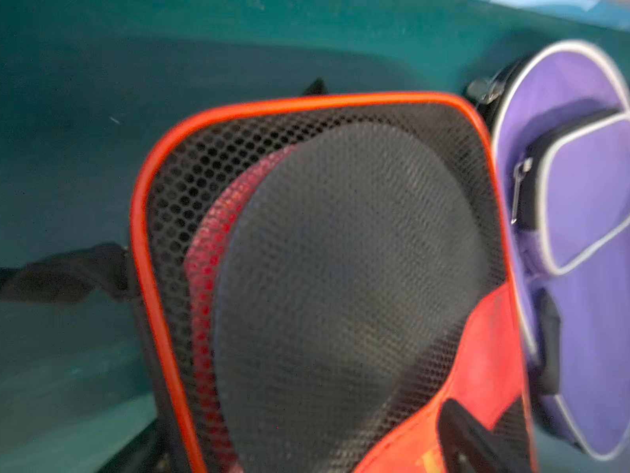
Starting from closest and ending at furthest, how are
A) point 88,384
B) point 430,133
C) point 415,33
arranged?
point 88,384, point 430,133, point 415,33

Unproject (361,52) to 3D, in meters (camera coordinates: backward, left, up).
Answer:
(-0.141, -0.024, 0.088)

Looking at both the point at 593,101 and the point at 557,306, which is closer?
the point at 557,306

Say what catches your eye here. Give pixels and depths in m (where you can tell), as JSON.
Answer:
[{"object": "purple cover", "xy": [584, 204], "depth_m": 0.180}, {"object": "black-red case", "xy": [347, 246]}]

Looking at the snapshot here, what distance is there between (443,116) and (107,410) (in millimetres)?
172

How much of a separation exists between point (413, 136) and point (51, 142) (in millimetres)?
131

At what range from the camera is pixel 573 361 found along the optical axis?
17.8 cm

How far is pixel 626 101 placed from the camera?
0.671ft

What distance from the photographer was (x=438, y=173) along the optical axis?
0.384 feet

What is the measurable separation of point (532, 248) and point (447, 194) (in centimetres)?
8.7

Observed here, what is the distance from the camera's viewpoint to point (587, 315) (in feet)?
0.61

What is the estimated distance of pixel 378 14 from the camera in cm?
14.5

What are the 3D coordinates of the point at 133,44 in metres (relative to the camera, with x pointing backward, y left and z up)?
(-0.099, 0.066, 0.065)

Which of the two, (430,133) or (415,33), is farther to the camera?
(415,33)

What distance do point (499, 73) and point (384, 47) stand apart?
85 mm

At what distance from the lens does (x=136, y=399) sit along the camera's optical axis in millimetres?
94

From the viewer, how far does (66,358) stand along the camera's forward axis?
0.09 m

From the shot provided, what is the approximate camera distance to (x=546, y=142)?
0.546 feet
